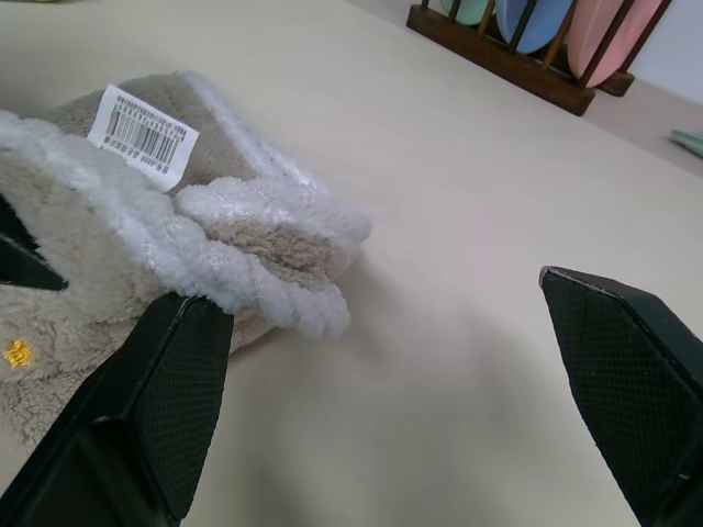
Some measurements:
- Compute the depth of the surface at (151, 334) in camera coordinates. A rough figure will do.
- Somewhere near 3 in.
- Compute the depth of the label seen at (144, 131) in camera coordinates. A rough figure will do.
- Somewhere near 5 in.
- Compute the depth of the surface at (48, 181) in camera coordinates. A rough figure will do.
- Somewhere near 3 in.
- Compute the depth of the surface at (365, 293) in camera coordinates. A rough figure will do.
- Somewhere near 7 in.
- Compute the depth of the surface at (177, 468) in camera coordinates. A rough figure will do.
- Somewhere near 3 in.
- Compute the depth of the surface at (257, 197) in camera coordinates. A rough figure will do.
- Somewhere near 4 in.
